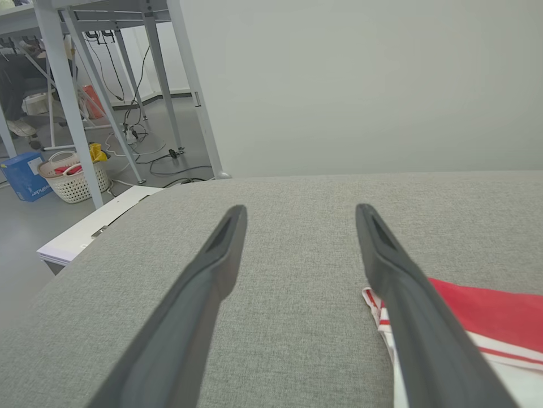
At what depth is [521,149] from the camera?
1.739 ft

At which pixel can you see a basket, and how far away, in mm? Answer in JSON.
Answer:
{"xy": [75, 178], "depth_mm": 1276}

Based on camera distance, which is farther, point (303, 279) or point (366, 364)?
point (303, 279)

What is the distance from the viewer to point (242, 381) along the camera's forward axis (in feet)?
0.65

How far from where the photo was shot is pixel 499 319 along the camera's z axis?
0.19 meters

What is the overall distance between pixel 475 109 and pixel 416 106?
11.5 centimetres

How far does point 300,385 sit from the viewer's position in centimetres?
18.8

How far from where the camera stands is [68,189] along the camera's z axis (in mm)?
1305

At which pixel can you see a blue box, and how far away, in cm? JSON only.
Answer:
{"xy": [21, 175], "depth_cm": 137.8}

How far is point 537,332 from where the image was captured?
0.17 meters

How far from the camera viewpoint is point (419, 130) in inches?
22.33

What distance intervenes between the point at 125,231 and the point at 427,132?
0.60 meters

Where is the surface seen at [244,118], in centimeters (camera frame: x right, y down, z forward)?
(-6.5, -20.7, 66.5)

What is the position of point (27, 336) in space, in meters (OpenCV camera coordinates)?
(-0.230, 0.126, 0.268)

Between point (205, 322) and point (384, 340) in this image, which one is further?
point (384, 340)

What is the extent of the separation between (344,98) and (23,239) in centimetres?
139.1

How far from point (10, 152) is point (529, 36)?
6.915ft

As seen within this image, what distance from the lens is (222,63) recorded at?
0.60m

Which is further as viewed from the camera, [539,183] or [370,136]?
[370,136]
